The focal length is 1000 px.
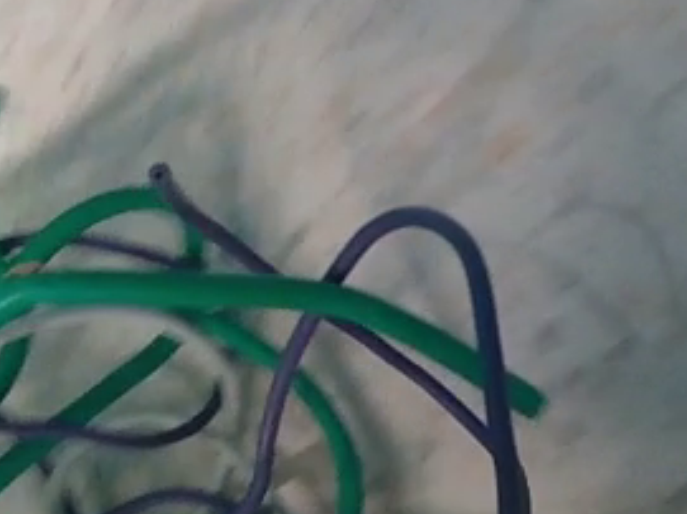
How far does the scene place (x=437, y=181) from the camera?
0.118 meters

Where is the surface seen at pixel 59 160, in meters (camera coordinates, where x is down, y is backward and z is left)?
(-0.013, -0.143, 0.038)

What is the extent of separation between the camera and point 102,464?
14.3 centimetres

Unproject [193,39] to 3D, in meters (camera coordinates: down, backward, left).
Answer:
(-0.028, -0.132, 0.019)

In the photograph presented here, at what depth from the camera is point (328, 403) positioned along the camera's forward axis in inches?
4.91

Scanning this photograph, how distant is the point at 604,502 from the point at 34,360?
8.2 cm

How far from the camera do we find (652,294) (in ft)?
0.353

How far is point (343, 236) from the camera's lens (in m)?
0.124

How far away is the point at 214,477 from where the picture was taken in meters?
0.136

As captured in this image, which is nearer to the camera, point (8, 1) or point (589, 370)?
point (589, 370)

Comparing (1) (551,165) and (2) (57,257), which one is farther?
(2) (57,257)

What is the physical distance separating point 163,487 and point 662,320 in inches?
2.83

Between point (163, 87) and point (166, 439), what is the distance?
46mm

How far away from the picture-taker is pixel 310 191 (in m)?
0.126

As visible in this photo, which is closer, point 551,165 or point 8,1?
point 551,165

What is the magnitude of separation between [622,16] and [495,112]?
0.018 m

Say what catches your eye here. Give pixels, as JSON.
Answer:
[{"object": "cables", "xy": [67, 419]}]

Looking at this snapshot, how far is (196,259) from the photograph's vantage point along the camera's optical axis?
0.438ft
